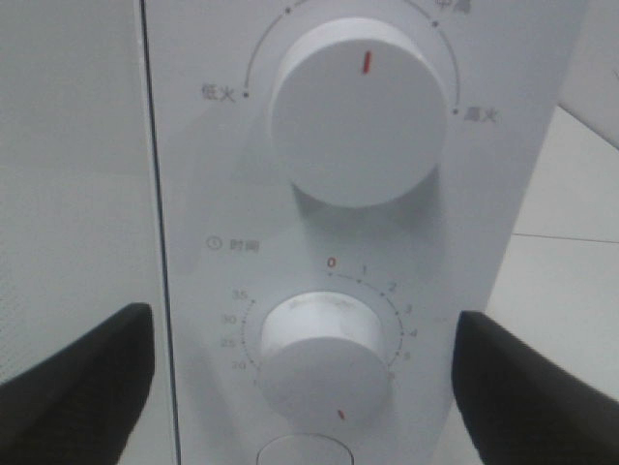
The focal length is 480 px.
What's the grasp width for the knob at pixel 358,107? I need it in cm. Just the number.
3.6
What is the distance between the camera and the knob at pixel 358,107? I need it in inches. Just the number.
3.8
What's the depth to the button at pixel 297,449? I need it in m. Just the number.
0.170
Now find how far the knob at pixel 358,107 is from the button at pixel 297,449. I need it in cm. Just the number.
12.8
